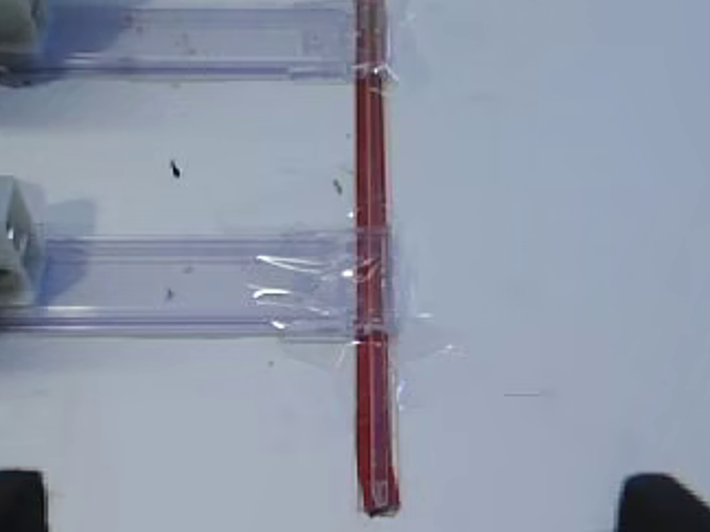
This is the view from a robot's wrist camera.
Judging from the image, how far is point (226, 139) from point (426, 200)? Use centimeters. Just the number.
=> 7.6
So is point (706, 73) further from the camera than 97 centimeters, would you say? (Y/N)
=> N
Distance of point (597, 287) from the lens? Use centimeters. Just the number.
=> 34.7
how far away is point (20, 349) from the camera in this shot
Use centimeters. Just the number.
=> 33.2
